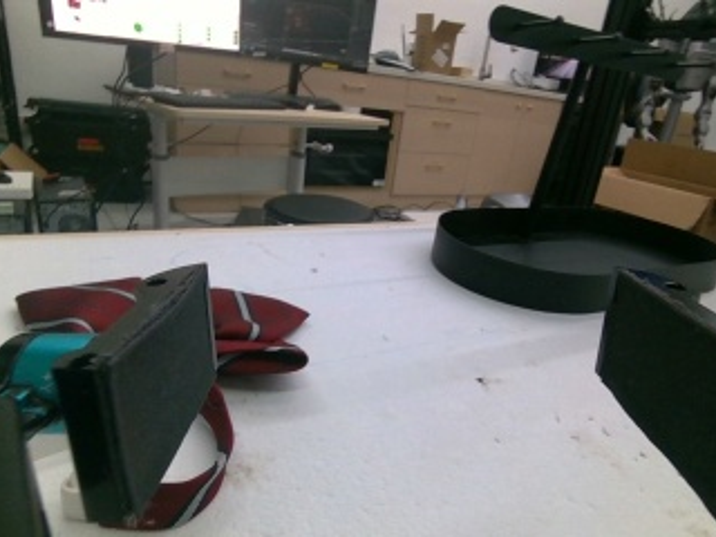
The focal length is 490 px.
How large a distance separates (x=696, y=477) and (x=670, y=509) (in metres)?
0.139

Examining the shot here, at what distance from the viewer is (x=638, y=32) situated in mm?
1246

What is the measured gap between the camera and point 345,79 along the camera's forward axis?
2.624 metres

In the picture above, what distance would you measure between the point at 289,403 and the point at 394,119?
9.244ft

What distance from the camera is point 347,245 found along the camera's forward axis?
419 mm

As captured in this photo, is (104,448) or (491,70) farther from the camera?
(491,70)

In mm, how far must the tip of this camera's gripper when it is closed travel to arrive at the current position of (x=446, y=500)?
98

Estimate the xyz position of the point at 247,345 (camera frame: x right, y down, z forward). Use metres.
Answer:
(-0.049, 0.034, 0.216)

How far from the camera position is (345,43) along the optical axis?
1911 mm

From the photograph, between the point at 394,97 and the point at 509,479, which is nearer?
the point at 509,479

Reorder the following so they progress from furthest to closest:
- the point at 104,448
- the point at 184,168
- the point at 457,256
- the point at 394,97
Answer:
1. the point at 394,97
2. the point at 184,168
3. the point at 457,256
4. the point at 104,448

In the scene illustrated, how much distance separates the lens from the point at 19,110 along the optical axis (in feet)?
8.226

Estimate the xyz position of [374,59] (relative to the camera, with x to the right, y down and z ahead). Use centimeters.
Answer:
(9.8, -122.2, 283.0)

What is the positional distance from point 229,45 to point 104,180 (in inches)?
45.22

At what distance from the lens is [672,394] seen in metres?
0.079

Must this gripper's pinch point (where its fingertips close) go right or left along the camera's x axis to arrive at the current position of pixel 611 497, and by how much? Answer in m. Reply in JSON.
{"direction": "right", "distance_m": 0.087}

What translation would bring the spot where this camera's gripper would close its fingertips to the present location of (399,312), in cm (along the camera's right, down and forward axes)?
(1.7, 2.0, 19.7)

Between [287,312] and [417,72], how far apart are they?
2.816m

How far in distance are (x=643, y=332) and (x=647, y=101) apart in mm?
4022

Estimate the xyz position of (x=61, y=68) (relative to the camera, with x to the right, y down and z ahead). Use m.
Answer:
(-1.579, -1.067, 2.568)

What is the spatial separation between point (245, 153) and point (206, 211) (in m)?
0.353

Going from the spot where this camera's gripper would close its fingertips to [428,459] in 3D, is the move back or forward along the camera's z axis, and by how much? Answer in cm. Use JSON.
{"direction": "forward", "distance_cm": 7.7}

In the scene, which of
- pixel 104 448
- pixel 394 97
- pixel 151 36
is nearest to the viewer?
pixel 104 448

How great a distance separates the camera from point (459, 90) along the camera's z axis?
2971mm

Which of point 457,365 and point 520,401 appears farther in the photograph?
point 457,365

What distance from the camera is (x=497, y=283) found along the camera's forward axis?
33.9 cm

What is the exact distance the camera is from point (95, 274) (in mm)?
308
